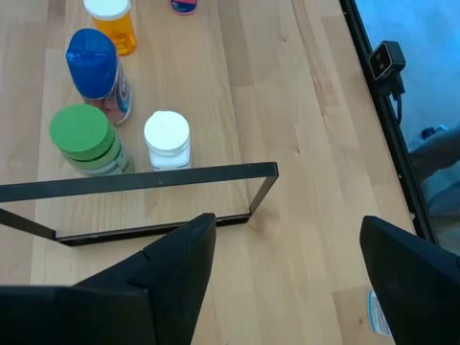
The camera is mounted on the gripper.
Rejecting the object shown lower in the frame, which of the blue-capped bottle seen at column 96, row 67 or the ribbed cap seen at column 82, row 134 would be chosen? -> The blue-capped bottle
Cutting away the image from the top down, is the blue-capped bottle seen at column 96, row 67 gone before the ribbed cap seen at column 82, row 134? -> Yes
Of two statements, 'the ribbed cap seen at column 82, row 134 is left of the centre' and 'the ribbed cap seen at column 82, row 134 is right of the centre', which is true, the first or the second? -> The first
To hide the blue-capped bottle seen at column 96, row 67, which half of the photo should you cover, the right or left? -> Left
